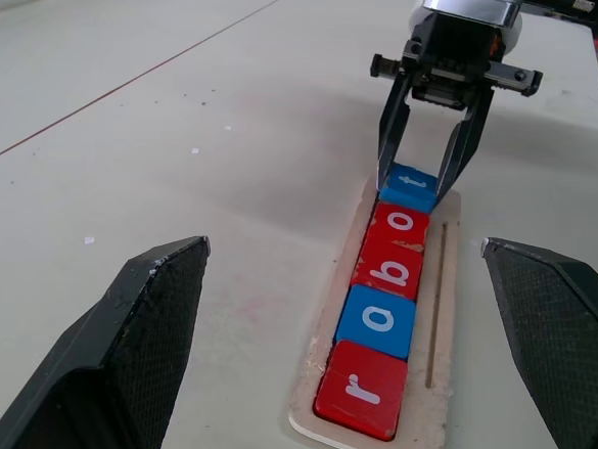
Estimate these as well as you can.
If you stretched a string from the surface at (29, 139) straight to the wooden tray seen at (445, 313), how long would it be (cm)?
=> Close to 26.9 cm.
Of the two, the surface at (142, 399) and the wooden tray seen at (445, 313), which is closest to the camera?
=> Going with the surface at (142, 399).
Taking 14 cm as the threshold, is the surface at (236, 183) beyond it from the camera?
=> Yes.
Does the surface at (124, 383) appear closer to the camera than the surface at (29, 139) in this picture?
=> Yes.
